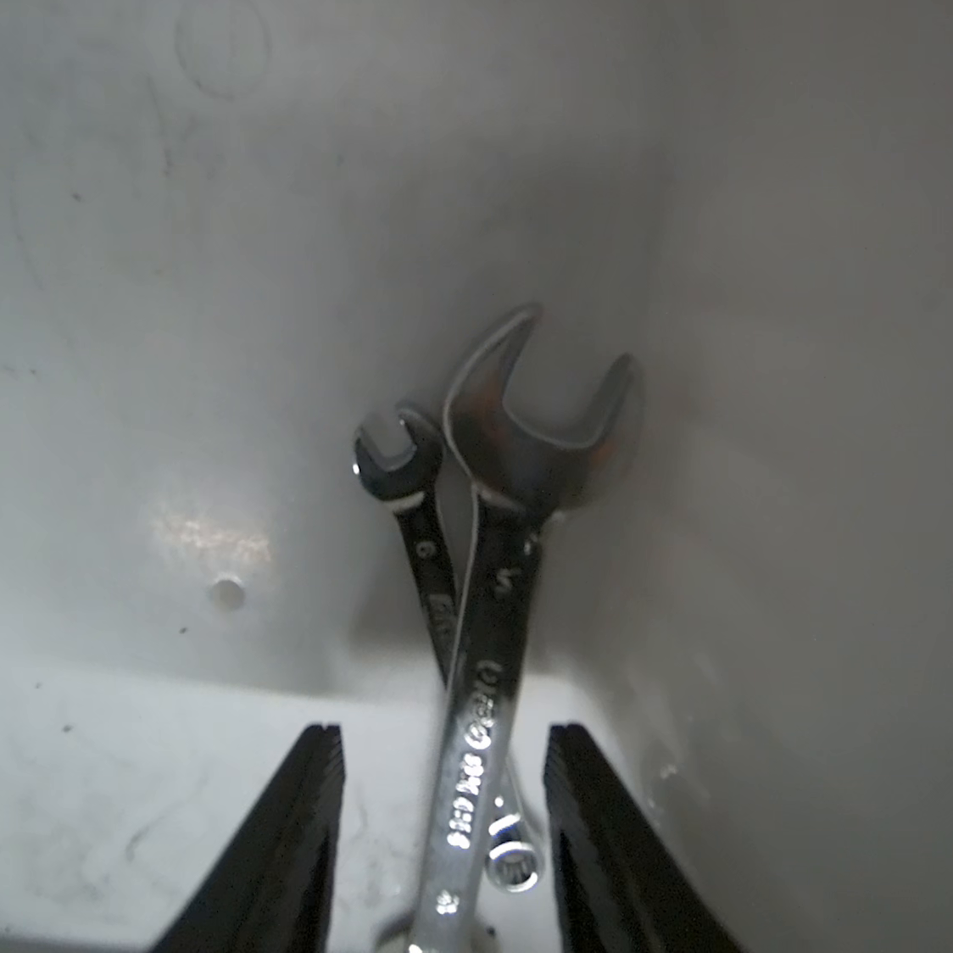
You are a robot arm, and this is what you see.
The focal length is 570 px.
Find the small wrench and give the pixel. (396, 463)
